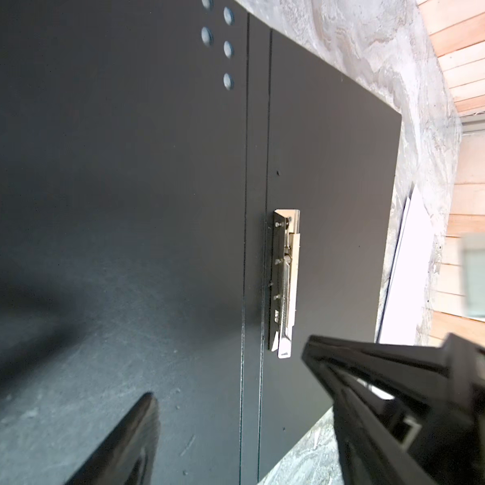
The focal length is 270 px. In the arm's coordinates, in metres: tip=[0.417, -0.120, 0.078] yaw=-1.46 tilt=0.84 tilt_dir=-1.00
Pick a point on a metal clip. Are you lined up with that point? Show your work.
Metal clip: pixel (287, 216)
Spot straight below the gripper: (156, 346)
Gap right in the picture ≈ 0.099 m
Gap up in the picture ≈ 0.059 m
Picture right, in the arm's axes = (cos(yaw), sin(yaw)) = (cos(-1.46), sin(-1.46)) = (0.111, -0.994)
Picture up, in the arm's axes = (-sin(yaw), cos(yaw)) = (0.994, 0.111)
Move = gap right × picture right + gap up × picture up = 0.099 × (0.111, -0.994) + 0.059 × (0.994, 0.111) = (0.070, -0.092) m
New position = tip + move = (0.417, -0.120) + (0.070, -0.092) = (0.487, -0.212) m
Length of the move = √(0.070² + (-0.092)²) = 0.116 m
Lined up (within 0.02 m)? 0.116 ≥ 0.02, so no
